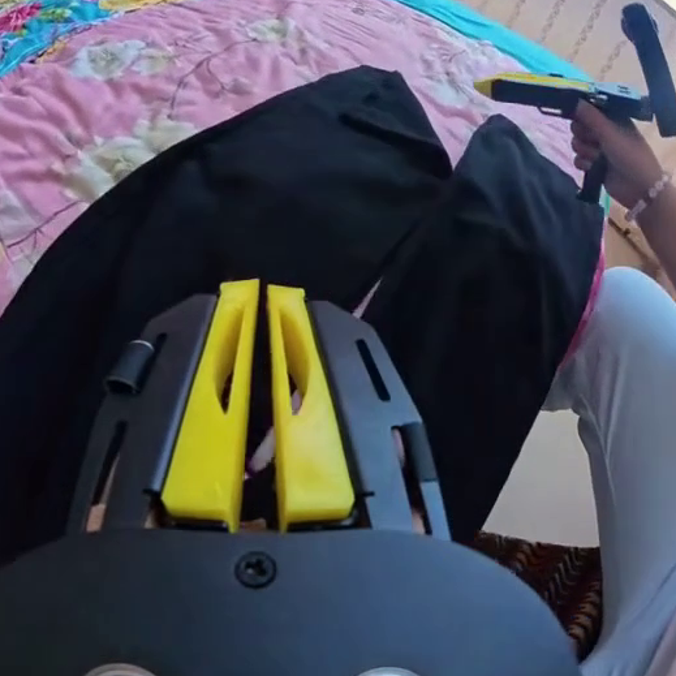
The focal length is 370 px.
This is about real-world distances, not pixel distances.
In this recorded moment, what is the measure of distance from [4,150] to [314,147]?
0.424 meters

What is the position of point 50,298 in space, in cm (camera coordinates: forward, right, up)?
(26.0, -25.6, 2.7)

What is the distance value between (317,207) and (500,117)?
1.327 ft

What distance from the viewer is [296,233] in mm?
347

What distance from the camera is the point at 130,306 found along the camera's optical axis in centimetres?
28.5

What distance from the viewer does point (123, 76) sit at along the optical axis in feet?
1.280

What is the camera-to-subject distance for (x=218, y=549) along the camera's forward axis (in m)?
0.052

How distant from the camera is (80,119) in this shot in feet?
1.152

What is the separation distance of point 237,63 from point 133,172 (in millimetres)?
287

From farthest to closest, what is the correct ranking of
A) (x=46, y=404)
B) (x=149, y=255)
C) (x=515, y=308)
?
(x=515, y=308), (x=149, y=255), (x=46, y=404)

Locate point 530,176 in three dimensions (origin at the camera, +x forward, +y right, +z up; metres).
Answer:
(0.466, 0.289, 0.219)

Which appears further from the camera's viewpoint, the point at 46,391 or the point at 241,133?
the point at 241,133

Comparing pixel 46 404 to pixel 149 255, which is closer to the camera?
pixel 46 404

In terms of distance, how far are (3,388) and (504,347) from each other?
47.4 cm

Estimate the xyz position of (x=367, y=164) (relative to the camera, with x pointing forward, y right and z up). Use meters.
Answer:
(0.401, 0.041, 0.201)

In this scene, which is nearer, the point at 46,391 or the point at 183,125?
the point at 46,391

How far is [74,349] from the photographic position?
26.0 centimetres

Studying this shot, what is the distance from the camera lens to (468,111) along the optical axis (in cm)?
52.5

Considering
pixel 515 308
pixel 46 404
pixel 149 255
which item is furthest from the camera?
pixel 515 308

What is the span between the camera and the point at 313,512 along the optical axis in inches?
2.66

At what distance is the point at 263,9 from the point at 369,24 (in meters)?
0.232

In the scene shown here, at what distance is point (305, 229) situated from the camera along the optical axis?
0.351 m

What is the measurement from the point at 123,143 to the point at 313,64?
0.341 m
